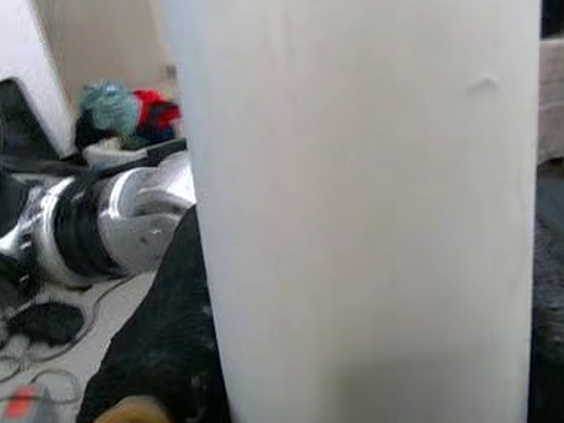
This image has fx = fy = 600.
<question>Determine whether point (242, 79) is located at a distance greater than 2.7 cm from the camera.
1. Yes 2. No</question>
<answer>1</answer>
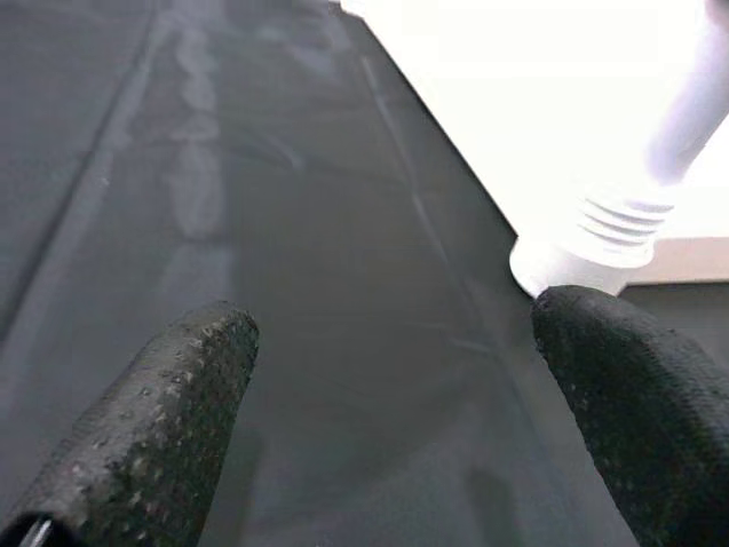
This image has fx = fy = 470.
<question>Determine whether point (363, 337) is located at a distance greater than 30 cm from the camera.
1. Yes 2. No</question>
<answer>2</answer>
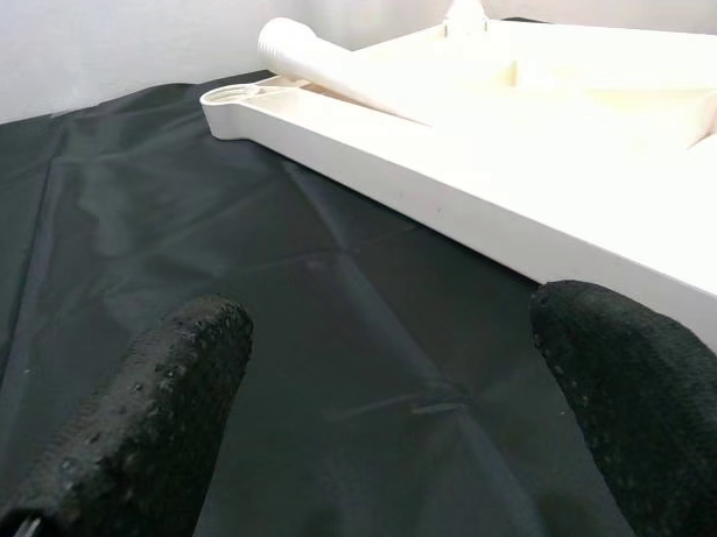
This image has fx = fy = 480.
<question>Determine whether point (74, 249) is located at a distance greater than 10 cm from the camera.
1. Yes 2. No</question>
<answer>1</answer>
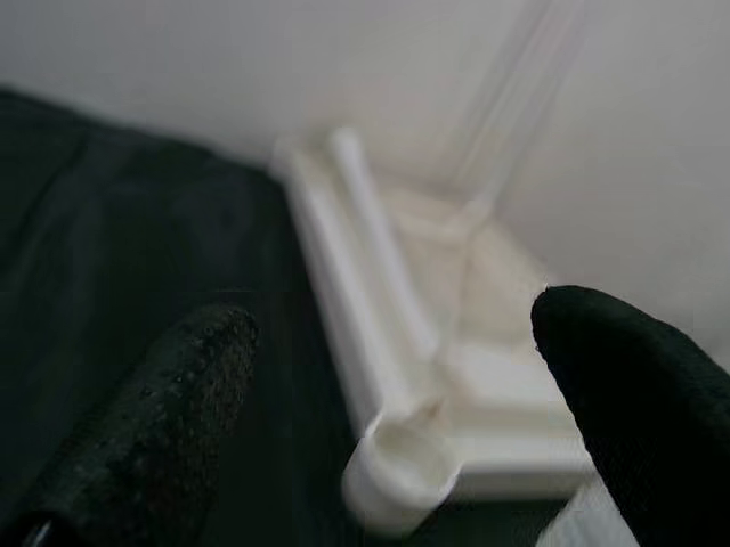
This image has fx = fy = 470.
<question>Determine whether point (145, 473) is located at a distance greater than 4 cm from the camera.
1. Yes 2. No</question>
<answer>1</answer>
